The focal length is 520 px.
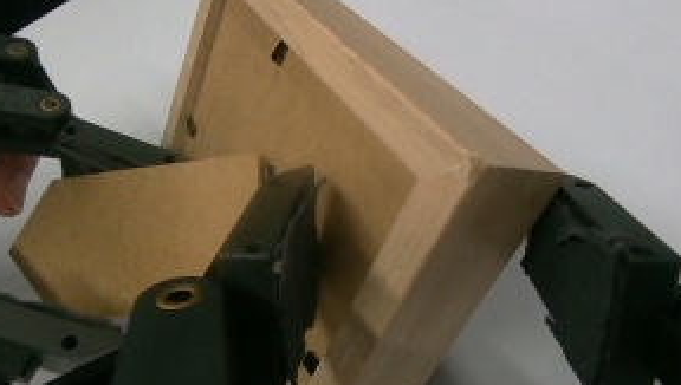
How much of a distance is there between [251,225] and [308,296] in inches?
0.83

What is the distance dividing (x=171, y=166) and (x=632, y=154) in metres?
0.154

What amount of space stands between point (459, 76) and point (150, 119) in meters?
0.171

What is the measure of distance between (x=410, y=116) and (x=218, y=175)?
6.8cm

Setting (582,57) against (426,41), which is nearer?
(582,57)

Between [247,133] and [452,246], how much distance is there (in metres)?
0.077

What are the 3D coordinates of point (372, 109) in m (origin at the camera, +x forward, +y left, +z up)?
(0.083, -0.005, 0.013)

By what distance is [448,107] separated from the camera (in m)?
0.086

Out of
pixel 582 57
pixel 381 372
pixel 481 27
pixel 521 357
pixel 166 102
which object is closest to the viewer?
pixel 381 372

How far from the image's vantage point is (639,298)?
0.217 feet

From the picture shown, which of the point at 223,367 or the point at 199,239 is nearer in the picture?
the point at 223,367

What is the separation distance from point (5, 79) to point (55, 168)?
0.479ft

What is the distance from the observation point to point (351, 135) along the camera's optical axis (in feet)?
0.314

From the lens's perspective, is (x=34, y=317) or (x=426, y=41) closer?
(x=34, y=317)

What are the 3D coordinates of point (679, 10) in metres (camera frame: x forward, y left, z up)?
(0.210, -0.146, 0.079)

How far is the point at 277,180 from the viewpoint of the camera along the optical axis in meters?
0.095

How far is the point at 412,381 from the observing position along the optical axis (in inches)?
3.78

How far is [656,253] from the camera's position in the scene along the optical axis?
0.066 m

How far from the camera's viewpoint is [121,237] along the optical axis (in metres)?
0.141

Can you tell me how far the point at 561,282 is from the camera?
82 mm

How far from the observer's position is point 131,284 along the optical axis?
13.8cm

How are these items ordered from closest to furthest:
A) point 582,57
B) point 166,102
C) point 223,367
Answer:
point 223,367
point 582,57
point 166,102

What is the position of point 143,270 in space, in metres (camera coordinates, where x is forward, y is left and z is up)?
(0.137, 0.051, -0.020)
